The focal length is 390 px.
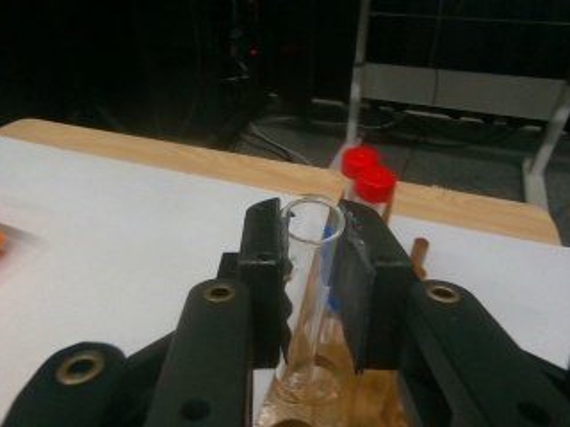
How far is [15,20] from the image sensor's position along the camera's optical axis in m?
1.248

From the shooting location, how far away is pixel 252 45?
2028 millimetres

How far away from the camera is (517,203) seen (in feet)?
1.445

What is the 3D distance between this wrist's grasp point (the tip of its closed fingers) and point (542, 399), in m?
0.072

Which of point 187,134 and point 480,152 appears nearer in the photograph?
point 187,134

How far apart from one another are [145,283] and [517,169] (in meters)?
1.752

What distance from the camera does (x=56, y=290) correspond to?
12.35 inches

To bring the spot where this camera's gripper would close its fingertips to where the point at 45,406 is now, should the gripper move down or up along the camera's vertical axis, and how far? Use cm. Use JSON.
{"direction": "down", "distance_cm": 1.9}

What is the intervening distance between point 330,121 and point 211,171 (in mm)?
1648

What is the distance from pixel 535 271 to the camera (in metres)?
0.330

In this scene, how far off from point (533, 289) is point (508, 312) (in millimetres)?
37

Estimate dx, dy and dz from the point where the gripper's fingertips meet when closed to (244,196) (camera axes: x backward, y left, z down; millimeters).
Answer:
(-310, 49, -25)

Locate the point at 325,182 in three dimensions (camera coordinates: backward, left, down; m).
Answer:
(-0.479, -0.049, -0.038)

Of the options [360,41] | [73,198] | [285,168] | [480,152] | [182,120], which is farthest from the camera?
[480,152]

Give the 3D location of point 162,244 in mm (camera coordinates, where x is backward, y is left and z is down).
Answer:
(-359, 115, 29)

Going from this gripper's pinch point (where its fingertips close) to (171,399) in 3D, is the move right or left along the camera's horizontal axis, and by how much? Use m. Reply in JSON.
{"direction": "left", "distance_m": 0.019}

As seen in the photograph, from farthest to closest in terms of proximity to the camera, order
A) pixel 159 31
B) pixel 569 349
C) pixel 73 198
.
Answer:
pixel 159 31, pixel 73 198, pixel 569 349

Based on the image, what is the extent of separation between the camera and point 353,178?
22.0cm

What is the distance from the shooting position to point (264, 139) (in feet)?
6.259

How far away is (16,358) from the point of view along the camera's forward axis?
10.36 inches

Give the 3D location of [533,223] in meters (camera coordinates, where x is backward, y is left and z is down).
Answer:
(-0.415, -0.261, 0.010)

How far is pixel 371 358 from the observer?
7.9 cm

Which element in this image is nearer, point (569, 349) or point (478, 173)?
point (569, 349)

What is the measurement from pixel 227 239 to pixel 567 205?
5.127 ft

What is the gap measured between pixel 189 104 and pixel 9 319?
1.407m

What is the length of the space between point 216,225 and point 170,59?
1.309 m
